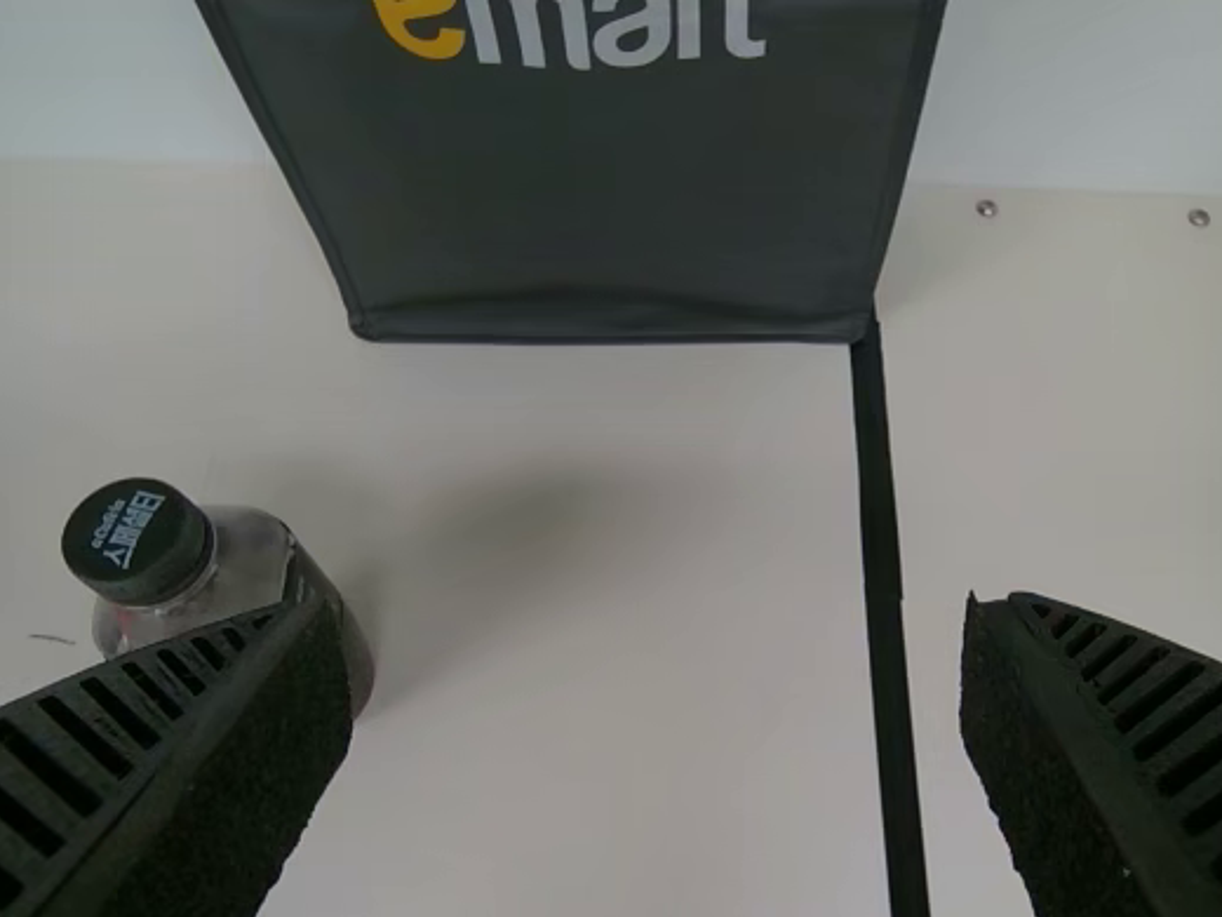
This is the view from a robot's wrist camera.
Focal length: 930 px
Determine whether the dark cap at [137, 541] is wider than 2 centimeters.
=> yes
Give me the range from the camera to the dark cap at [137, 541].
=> around 29.1 centimeters
